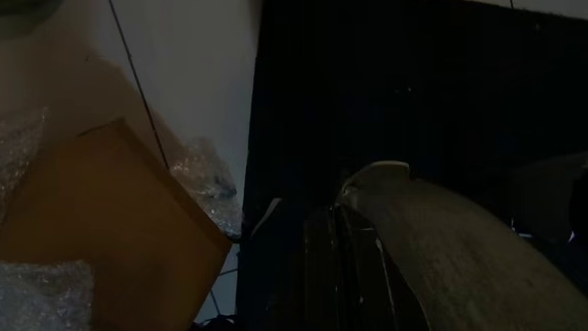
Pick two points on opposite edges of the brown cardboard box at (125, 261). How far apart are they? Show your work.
True span ≈ 23.5 cm
Opposite edges: (32, 165), (188, 327)
Span in pixels = √((188 - 32)² + (327 - 165)²) = 225 px
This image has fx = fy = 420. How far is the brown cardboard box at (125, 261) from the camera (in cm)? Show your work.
Depth = focal length · true span / span in pixels = 420 · 23.5 / 225 = 43.9 cm
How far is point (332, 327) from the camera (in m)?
0.070
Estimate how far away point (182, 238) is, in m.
0.523
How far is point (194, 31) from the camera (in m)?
0.608
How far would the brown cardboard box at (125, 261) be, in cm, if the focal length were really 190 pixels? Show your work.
Depth = focal length · true span / span in pixels = 190 · 23.5 / 225 = 19.8 cm
